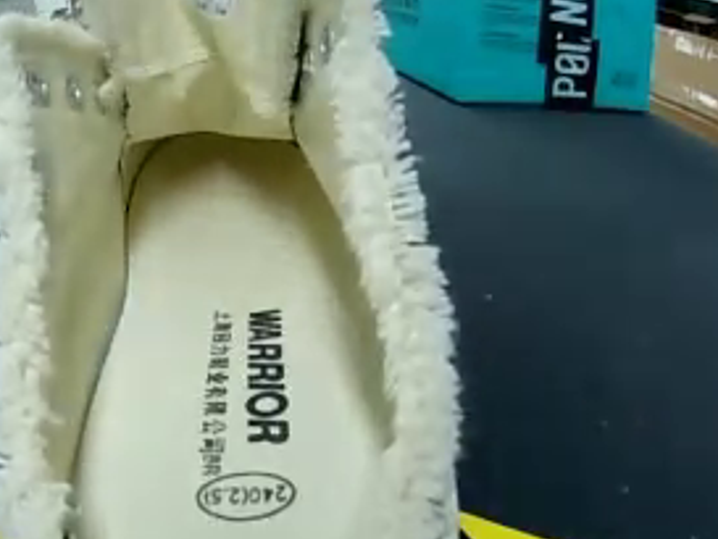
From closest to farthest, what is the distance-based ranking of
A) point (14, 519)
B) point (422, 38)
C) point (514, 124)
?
point (14, 519) < point (514, 124) < point (422, 38)

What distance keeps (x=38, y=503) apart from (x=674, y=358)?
19.1 centimetres

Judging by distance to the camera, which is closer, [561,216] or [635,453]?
[635,453]

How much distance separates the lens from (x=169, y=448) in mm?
90

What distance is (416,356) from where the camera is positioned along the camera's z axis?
0.286 feet

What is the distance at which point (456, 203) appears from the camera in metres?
0.267

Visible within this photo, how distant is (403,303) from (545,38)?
442mm

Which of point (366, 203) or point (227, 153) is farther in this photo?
point (227, 153)

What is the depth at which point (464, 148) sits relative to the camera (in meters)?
0.344

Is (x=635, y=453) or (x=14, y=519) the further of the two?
(x=635, y=453)

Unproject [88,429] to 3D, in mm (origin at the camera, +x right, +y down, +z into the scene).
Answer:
(-50, 30, 90)

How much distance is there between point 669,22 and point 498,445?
3.904 meters

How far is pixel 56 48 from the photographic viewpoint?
115 mm

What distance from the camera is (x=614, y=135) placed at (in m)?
0.412

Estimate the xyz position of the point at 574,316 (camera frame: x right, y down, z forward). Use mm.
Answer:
(79, 16, 191)

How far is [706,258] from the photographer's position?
23.8 cm

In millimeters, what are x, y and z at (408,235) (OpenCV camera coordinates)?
(9, -6, 98)

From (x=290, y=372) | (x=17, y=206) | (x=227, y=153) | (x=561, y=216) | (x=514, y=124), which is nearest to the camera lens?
(x=17, y=206)

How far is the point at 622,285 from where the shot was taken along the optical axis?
8.33 inches

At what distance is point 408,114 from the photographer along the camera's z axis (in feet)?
1.364

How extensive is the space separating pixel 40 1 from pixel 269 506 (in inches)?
140.63

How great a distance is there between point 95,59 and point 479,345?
144 millimetres

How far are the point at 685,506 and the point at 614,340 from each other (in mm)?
70
